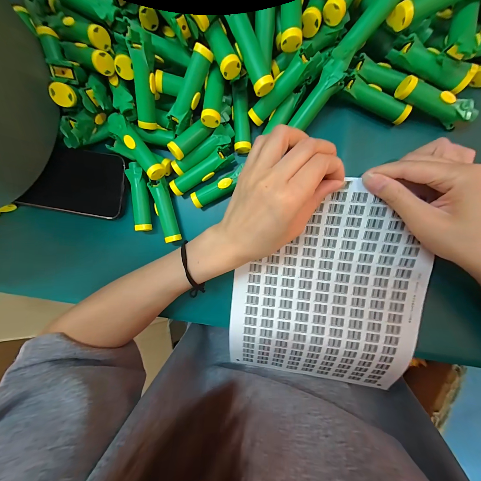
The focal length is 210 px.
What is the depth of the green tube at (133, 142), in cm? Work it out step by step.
Opposite edges: (109, 115), (162, 177)
True size ≈ 8.9 cm
Size in the image = √((162 − 109)² + (177 − 115)²) = 82 px
Distance from the camera = focal length × true size ÷ size in the image = 210 × 8.9 ÷ 82 = 22.8 cm
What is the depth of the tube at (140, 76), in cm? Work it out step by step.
Opposite edges: (135, 23), (150, 129)
True size ≈ 11.0 cm
Size in the image = √((150 − 135)² + (129 − 23)²) = 107 px
Distance from the camera = focal length × true size ÷ size in the image = 210 × 11.0 ÷ 107 = 21.6 cm
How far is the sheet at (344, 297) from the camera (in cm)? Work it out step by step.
Opposite edges: (346, 178), (346, 382)
True size ≈ 23.8 cm
Size in the image = 382 − 178 = 204 px
Distance from the camera = focal length × true size ÷ size in the image = 210 × 23.8 ÷ 204 = 24.5 cm
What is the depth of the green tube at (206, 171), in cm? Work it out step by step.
Opposite edges: (175, 194), (232, 153)
True size ≈ 8.1 cm
Size in the image = √((232 − 175)² + (194 − 153)²) = 70 px
Distance from the camera = focal length × true size ÷ size in the image = 210 × 8.1 ÷ 70 = 24.3 cm
